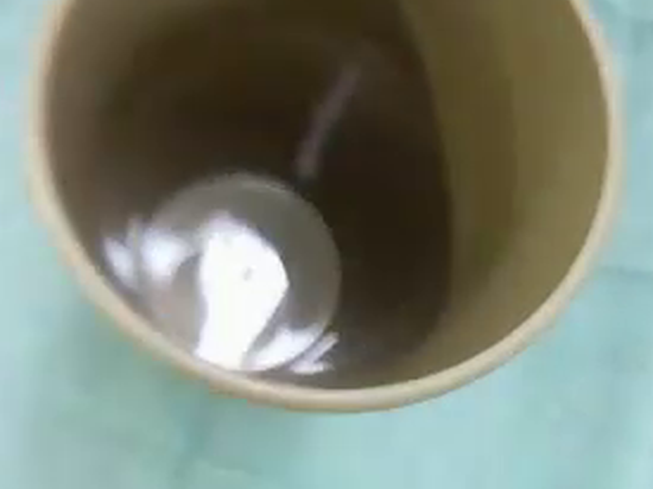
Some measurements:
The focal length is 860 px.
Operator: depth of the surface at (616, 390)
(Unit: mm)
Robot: 279 millimeters
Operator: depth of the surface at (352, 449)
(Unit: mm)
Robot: 270 millimeters
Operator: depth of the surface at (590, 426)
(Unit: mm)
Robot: 278 millimeters
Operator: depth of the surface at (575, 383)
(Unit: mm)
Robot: 285 millimeters
